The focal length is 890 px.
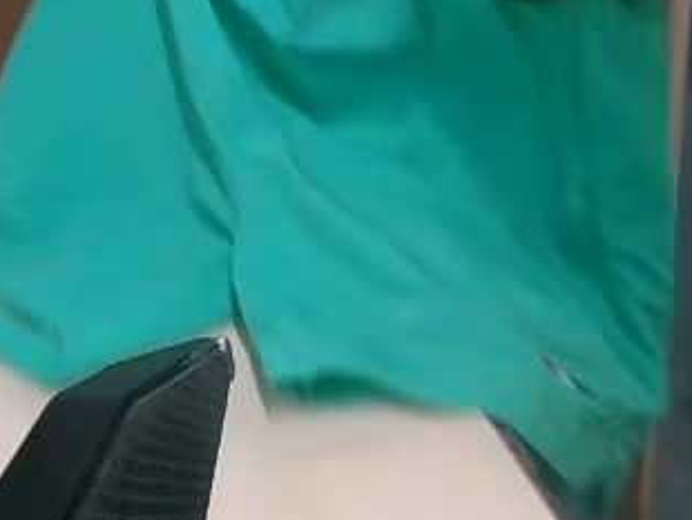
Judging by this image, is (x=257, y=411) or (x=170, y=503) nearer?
(x=170, y=503)

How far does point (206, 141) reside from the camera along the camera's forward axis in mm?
446

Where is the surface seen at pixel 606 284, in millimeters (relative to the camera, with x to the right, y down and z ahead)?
(132, 13, 435)

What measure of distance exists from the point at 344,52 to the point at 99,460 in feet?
1.294

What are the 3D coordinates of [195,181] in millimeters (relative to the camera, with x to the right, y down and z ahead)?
(-73, -38, 448)

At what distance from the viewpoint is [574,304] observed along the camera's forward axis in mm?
435

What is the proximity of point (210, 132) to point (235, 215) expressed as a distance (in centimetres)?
4.4

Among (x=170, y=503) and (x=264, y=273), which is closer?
(x=170, y=503)

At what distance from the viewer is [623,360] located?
41.9 centimetres

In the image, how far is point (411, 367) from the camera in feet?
1.232

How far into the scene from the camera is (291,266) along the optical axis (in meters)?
0.416

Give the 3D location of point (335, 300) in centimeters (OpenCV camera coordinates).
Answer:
(-0.4, 1.9, 40.6)

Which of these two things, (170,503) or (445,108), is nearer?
(170,503)

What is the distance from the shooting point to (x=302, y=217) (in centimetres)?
43.5

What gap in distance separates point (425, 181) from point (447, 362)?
0.117 metres

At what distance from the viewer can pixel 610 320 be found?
431 millimetres

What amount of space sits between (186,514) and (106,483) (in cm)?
2.0

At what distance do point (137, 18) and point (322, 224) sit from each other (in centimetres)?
13.8

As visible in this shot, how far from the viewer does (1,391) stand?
419 mm

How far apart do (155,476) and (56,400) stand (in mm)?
11

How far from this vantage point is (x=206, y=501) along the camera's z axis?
0.099 m
